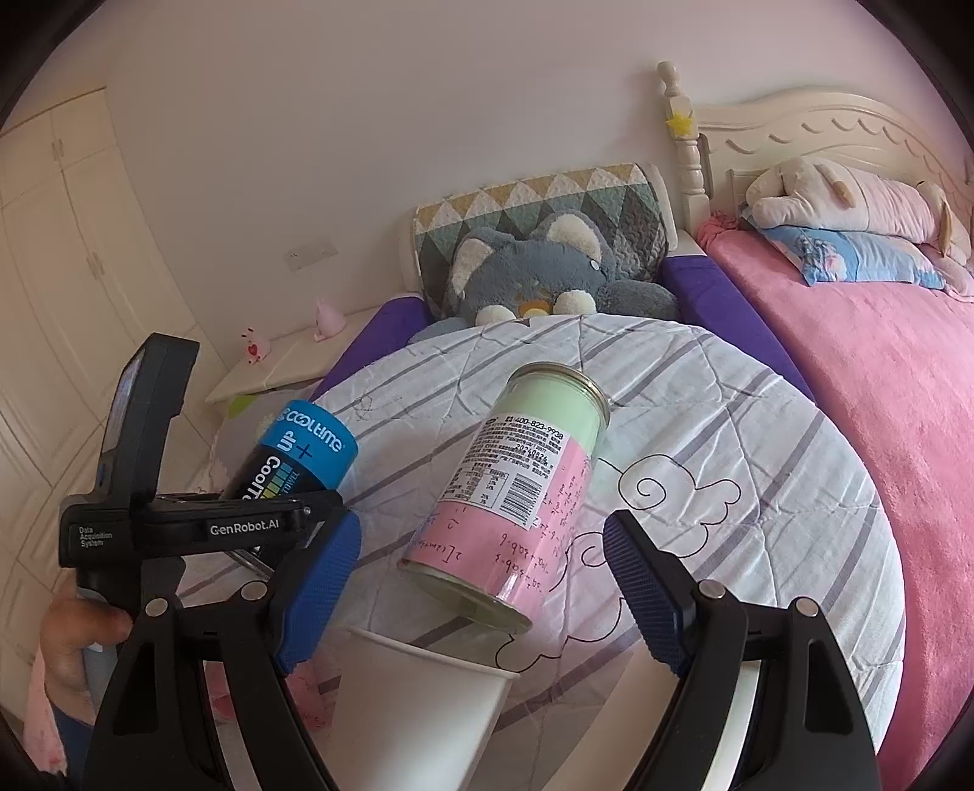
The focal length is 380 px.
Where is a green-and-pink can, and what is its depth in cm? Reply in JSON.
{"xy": [488, 550], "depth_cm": 13.7}
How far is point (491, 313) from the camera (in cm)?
81.1
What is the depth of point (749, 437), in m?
0.195
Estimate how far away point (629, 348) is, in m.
0.298
